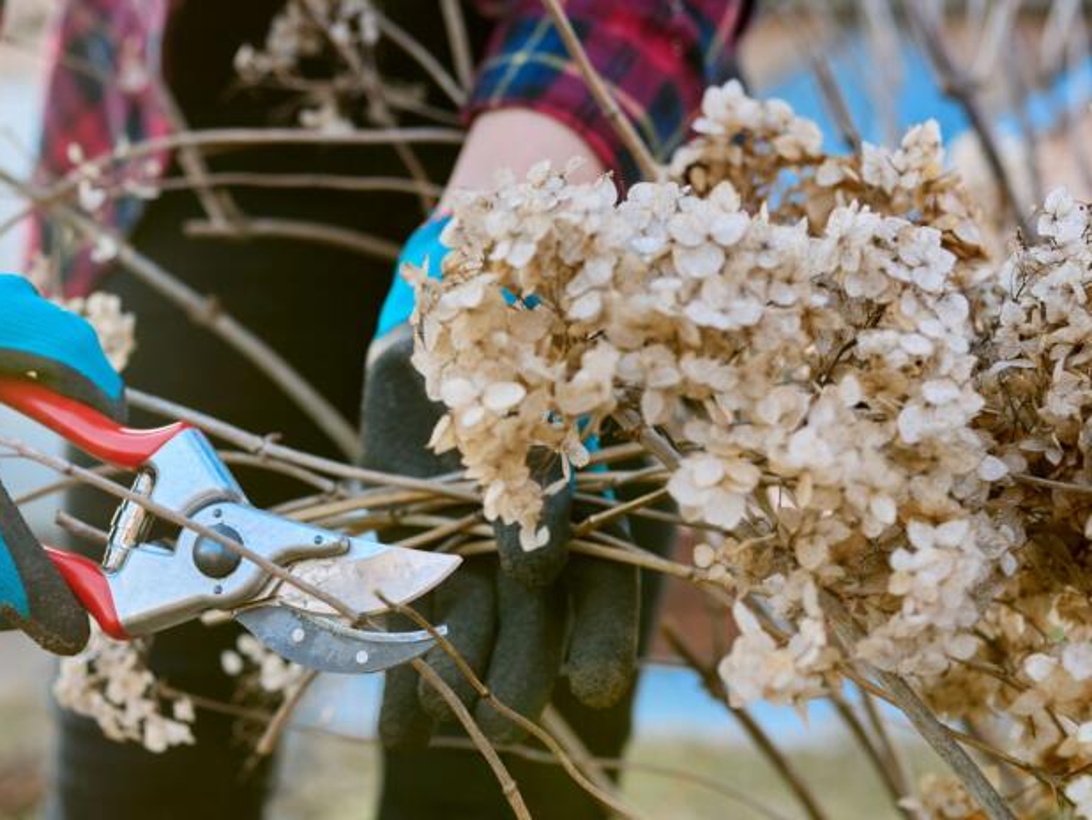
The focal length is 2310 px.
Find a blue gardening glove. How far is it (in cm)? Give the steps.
Position in the image: (508, 587)
Edges: (405, 244), (546, 700)
Apparent span = √((546 − 405)² + (700 − 244)²) = 477 px
Actual span ≈ 17.3 cm
Distance = focal length × actual span / apparent span = 2310 × 17.3 / 477 = 83.8 cm
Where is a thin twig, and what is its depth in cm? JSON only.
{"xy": [193, 308], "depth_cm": 108.2}
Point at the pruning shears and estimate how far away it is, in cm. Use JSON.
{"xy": [225, 548], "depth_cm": 82.5}
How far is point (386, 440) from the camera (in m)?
0.88
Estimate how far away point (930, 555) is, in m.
0.68
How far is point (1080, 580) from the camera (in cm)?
74.7
